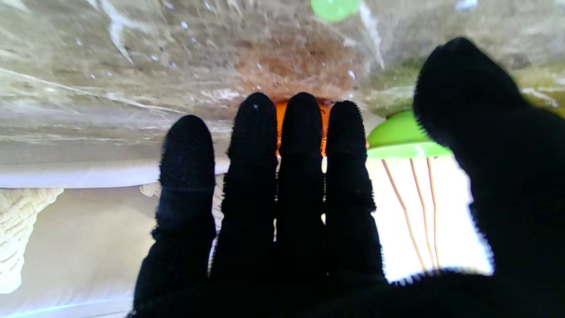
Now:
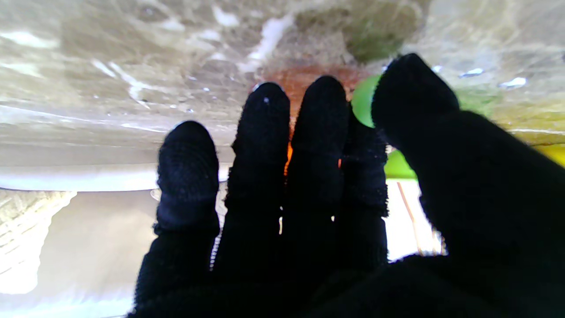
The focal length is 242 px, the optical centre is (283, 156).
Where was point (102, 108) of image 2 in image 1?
[85, 65]
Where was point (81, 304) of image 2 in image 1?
[68, 303]
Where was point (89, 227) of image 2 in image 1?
[76, 224]
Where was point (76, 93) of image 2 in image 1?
[59, 38]
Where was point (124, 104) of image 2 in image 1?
[107, 57]
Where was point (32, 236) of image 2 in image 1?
[16, 235]
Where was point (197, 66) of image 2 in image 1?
out of view
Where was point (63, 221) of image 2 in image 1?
[49, 219]
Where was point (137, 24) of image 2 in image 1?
out of view
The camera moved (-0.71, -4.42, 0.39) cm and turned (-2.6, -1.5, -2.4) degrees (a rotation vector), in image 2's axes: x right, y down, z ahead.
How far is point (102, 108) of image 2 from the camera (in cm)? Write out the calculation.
In image 1: (85, 65)
Lens distortion: small
Corrected for the turn = (85, 65) rotated by (2.6, 1.5, 2.4) degrees = (96, 46)
Disparity in y = 46 - 108 = -62 px
Pixels from centre = 46 - 156 = -110 px
Depth = (focal length × move down - pixels from centre × move ahead) / disparity = (242 × (-4.42) - (-110) × 0.39) / (-62) = (-1069.64 - (-42.9)) / (-62) = -1026.74 / (-62) = 16.6 cm
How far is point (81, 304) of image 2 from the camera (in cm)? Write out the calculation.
In image 1: (68, 303)
Lens distortion: small
Corrected for the turn = (68, 303) rotated by (2.6, 1.5, 2.4) degrees = (79, 277)
Disparity in y = 277 - 304 = -27 px
Pixels from centre = 277 - 156 = 121 px
Depth = (focal length × move down - pixels from centre × move ahead) / disparity = (242 × (-4.42) - 121 × 0.39) / (-27) = (-1069.64 - 47.19) / (-27) = -1116.83 / (-27) = 41.4 cm
